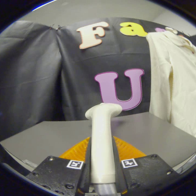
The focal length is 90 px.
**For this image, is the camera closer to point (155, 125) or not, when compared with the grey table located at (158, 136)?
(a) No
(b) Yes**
a

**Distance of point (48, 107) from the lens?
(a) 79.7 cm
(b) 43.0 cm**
b

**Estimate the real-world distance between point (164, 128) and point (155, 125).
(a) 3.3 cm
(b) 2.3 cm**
a

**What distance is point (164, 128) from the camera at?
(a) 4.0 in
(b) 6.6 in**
b

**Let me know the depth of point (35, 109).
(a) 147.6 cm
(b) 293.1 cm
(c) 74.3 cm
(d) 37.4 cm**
d

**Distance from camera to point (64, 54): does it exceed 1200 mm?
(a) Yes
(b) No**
b

